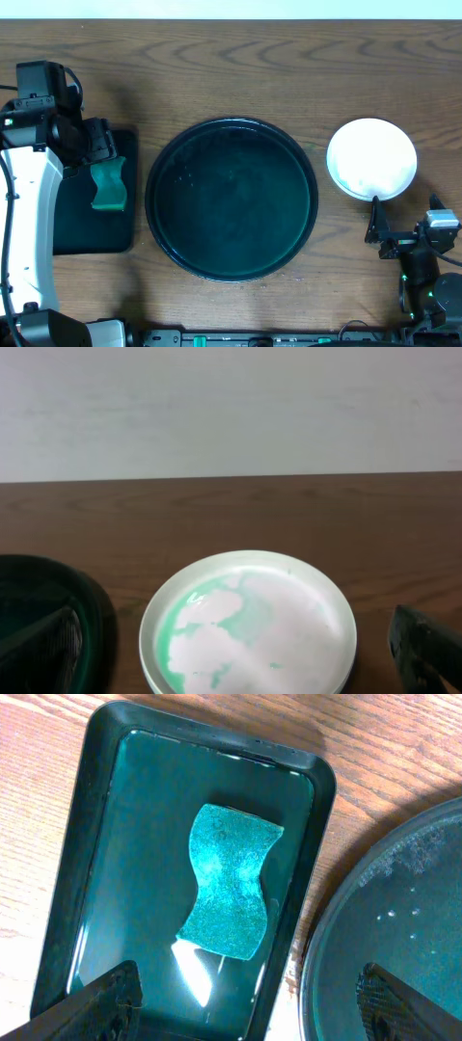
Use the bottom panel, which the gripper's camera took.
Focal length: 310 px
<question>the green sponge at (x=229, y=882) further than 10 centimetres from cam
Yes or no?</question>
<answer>Yes.</answer>
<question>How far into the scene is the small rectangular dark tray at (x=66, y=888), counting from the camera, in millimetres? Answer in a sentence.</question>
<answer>The range from the camera to the small rectangular dark tray at (x=66, y=888) is 261 millimetres.</answer>
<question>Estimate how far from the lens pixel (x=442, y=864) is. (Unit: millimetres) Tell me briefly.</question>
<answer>From the lens, pixel (x=442, y=864) is about 271 millimetres away.</answer>
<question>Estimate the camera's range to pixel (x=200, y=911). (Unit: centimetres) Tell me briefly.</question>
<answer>Pixel (x=200, y=911) lies at roughly 27.0 centimetres from the camera.</answer>
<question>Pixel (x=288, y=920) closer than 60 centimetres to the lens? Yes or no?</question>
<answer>Yes.</answer>
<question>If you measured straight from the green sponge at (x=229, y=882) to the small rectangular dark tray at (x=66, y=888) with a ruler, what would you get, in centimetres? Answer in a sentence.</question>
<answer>The real-world distance between the green sponge at (x=229, y=882) and the small rectangular dark tray at (x=66, y=888) is approximately 13.3 centimetres.</answer>
